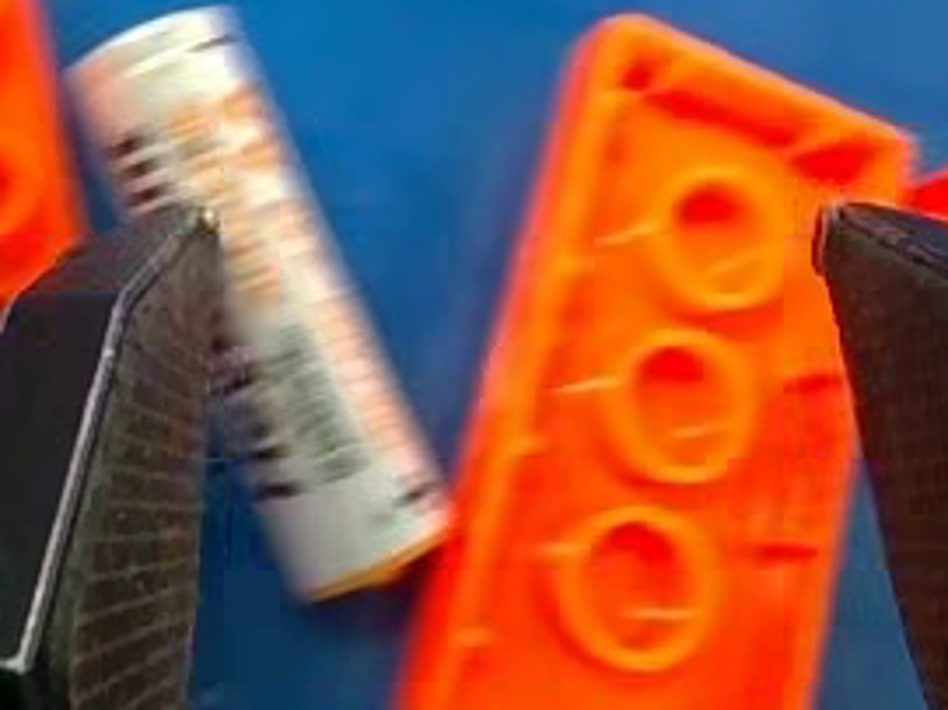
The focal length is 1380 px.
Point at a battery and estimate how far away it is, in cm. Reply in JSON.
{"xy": [183, 127], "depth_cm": 11.4}
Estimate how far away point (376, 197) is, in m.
0.13
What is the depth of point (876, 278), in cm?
9.5
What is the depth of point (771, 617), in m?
0.12
